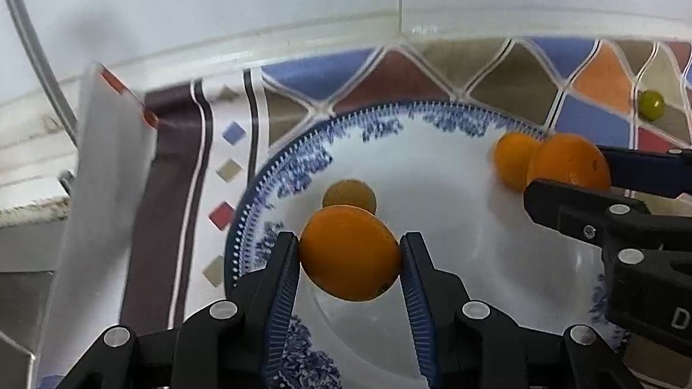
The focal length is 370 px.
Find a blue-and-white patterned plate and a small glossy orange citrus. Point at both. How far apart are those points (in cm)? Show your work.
Blue-and-white patterned plate: pixel (351, 379), depth ≈ 12.5 cm
Small glossy orange citrus: pixel (347, 248), depth ≈ 10.5 cm
Difference across the image ≈ 6.3 cm
Depth difference = 12.5 − 10.5 = 2.0 cm
Straight-line distance = √(difference across the image² + depth difference²) = √(6.3² + 2.0²) = 6.6 cm
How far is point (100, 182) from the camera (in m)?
0.167
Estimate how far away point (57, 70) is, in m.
0.221
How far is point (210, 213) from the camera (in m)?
0.202
